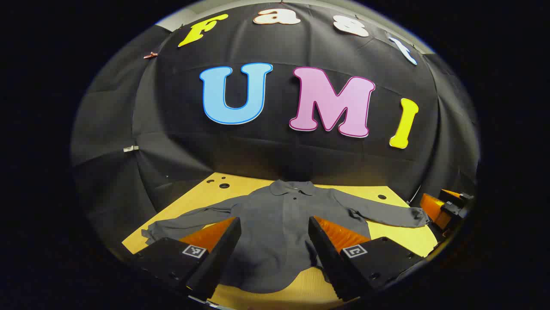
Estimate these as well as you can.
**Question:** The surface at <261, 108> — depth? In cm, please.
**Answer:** about 53cm

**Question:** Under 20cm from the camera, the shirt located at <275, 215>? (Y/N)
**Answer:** N

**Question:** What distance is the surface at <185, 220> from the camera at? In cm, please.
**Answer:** about 35cm

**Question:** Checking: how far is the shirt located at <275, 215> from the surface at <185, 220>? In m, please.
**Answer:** about 0.33m

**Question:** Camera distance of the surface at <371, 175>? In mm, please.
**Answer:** about 629mm

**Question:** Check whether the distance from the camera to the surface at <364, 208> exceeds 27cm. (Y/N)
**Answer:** Y

